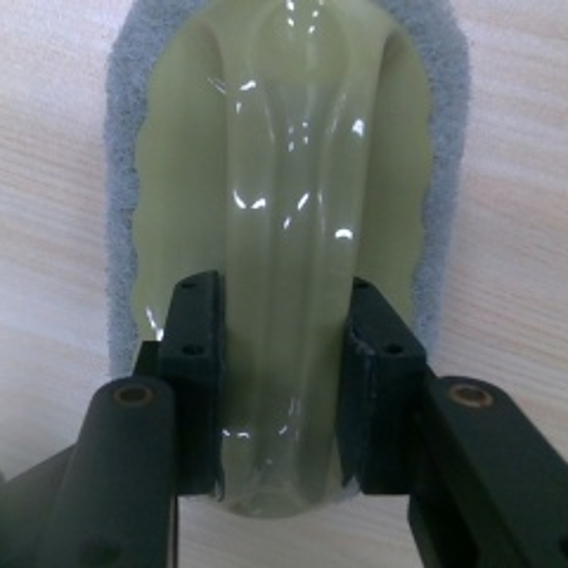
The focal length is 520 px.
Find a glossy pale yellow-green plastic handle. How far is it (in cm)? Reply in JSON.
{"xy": [282, 157], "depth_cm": 8.3}
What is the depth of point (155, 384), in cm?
7.4
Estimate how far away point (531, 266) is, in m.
0.141
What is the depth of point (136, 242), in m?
0.114
